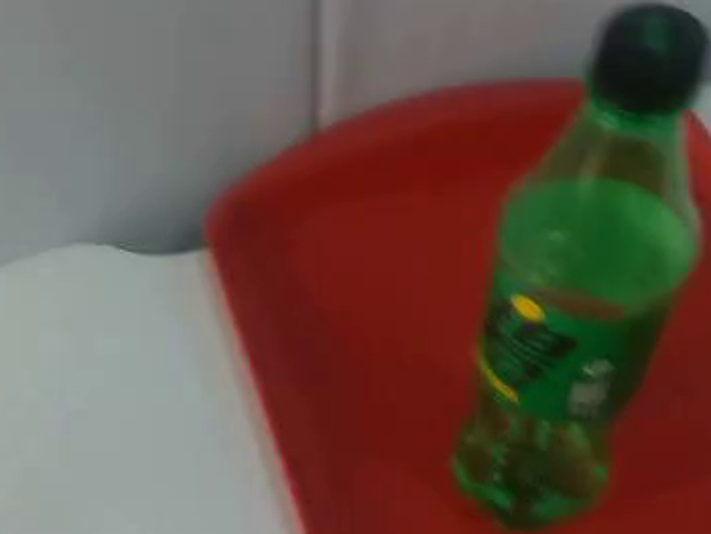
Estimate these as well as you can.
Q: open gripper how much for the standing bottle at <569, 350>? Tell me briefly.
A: 2.3 in wide.
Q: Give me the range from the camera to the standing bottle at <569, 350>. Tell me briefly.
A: It's roughly 15.8 in from the lens.
